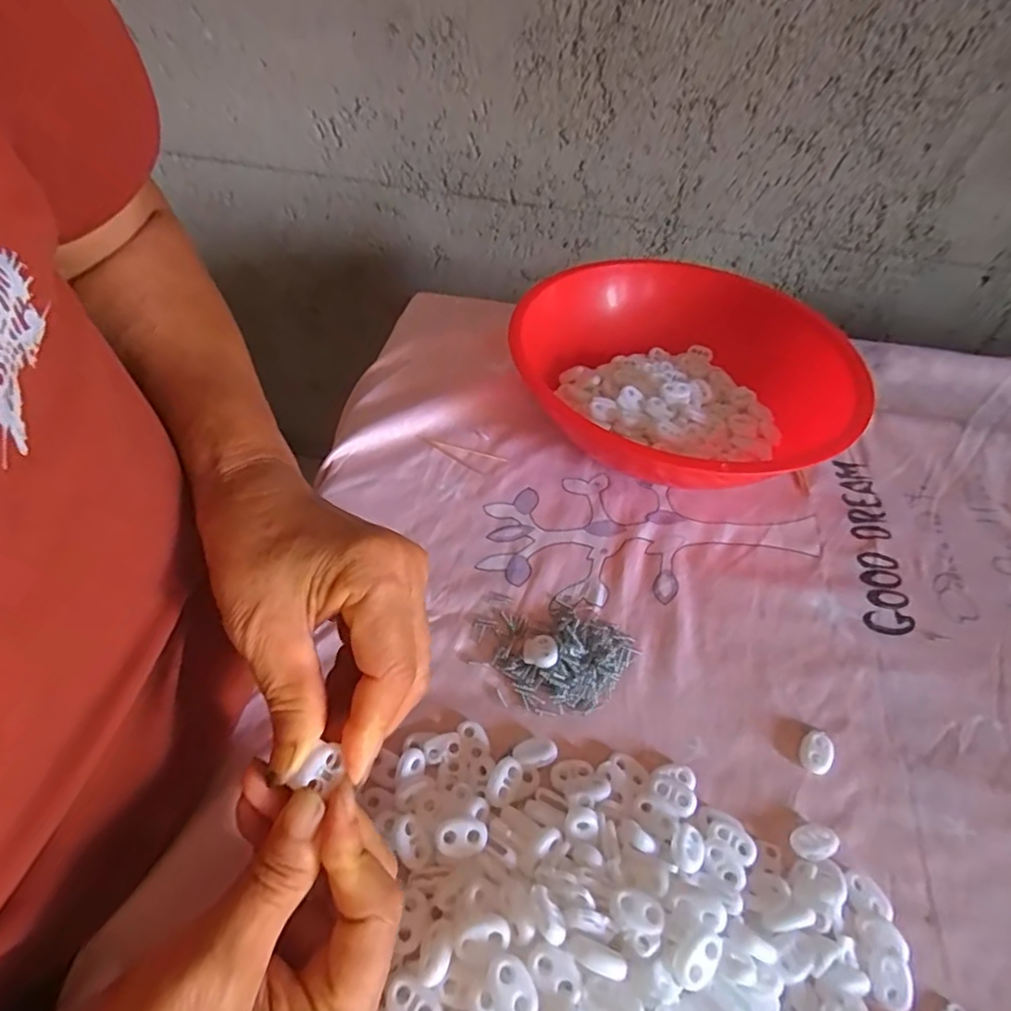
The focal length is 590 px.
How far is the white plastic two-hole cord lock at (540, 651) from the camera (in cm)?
33.3
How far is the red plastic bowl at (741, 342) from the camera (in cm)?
45.2
